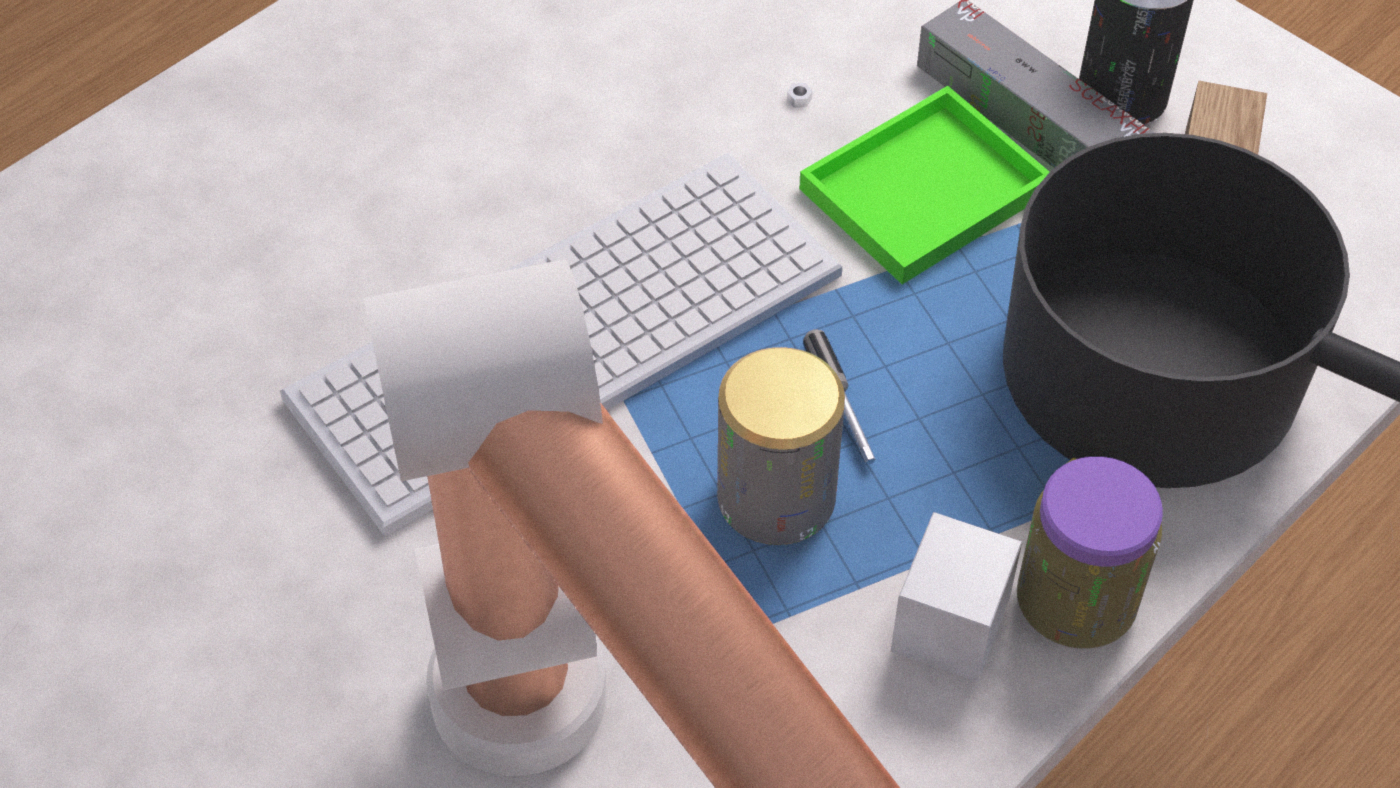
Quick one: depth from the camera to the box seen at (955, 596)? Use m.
around 1.18 m

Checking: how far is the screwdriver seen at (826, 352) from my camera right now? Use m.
around 1.35 m

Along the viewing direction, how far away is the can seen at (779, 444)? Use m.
around 1.19 m

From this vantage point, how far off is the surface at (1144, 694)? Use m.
around 2.02 m

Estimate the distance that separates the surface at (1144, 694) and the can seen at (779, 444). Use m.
around 0.95 m

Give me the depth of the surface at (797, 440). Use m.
around 1.19 m

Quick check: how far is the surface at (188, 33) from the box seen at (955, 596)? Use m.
around 1.69 m

